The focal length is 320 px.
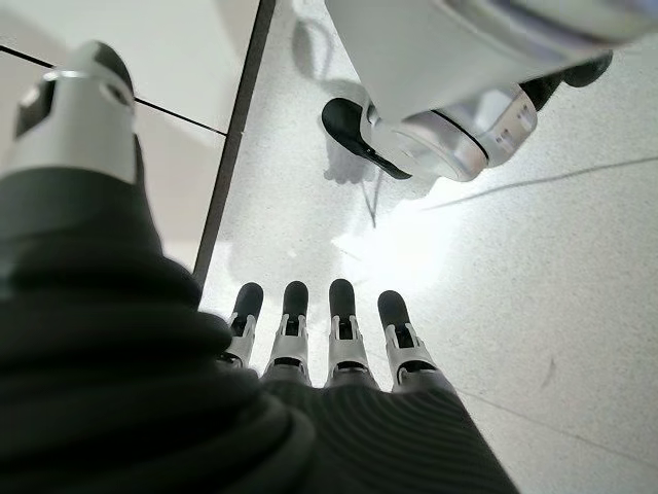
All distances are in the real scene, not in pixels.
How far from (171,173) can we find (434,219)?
1.347 feet

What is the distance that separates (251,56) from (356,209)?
1.001 ft

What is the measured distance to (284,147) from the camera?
1.888 feet

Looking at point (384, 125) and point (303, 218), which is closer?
point (384, 125)

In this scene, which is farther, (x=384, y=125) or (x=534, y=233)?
(x=534, y=233)

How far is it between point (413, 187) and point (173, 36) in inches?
15.69

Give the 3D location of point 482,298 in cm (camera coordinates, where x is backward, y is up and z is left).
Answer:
(-54.3, -11.7, -29.0)

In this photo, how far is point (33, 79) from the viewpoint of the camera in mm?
240

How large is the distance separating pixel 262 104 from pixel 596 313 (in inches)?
24.80

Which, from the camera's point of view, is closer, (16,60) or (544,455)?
(16,60)

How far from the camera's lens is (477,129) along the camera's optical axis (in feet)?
0.746

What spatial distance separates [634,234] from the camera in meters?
0.492

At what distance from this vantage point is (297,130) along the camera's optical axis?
567mm

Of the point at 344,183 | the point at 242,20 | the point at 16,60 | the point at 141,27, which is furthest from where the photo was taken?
the point at 344,183

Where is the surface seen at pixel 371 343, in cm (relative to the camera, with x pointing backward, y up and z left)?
(-58.4, -20.7, -11.6)

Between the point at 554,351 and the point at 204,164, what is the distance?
618 mm

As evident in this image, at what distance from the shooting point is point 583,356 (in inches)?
20.50

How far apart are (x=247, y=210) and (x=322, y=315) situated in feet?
0.783

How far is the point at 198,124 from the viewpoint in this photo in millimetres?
439

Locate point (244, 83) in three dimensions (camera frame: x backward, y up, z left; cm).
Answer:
(-54.4, 23.9, 10.4)

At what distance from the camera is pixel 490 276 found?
0.537m

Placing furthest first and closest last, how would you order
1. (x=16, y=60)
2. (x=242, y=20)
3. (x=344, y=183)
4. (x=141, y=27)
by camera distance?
1. (x=344, y=183)
2. (x=242, y=20)
3. (x=141, y=27)
4. (x=16, y=60)

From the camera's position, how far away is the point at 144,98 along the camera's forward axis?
0.339 meters
